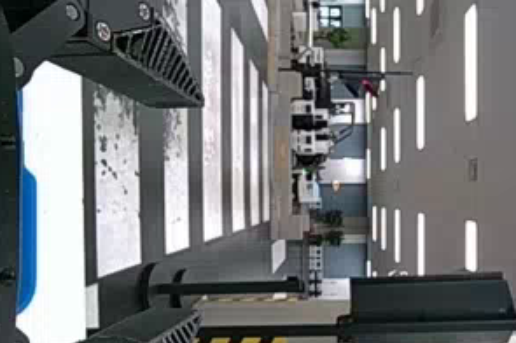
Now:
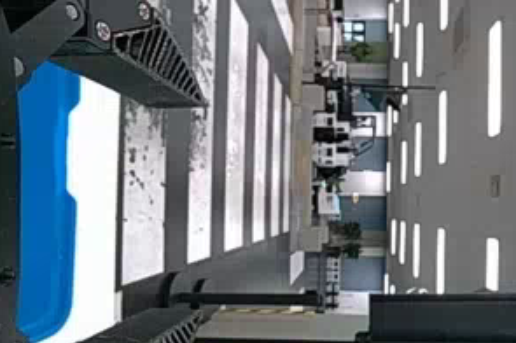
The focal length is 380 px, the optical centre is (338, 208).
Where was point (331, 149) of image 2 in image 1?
[310, 137]
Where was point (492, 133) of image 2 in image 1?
[469, 118]
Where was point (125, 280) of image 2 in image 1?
[100, 273]
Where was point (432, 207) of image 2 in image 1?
[413, 193]
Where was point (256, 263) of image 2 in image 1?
[236, 252]
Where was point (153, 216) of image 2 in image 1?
[127, 206]
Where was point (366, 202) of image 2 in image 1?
[346, 189]
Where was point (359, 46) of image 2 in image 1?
[336, 32]
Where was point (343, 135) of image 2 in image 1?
[322, 123]
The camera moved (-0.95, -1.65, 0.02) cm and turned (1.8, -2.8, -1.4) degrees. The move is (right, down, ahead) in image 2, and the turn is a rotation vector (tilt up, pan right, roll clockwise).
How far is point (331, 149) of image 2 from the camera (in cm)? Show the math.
Match in image 1: (310, 137)
Lens distortion: small
Without the rotation = (310, 137) rotated by (-1.8, 2.8, 1.4) degrees = (330, 149)
Shift in x = 330 - 331 = -1 px, too small to triangulate
Estimated depth ≈ 978.2 cm
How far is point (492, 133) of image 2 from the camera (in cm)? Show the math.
Match in image 1: (469, 118)
Lens distortion: small
Without the rotation = (469, 118) rotated by (-1.8, 2.8, 1.4) degrees = (491, 132)
Shift in x = 491 - 492 = -1 px, too small to triangulate
Estimated depth ≈ 434.4 cm
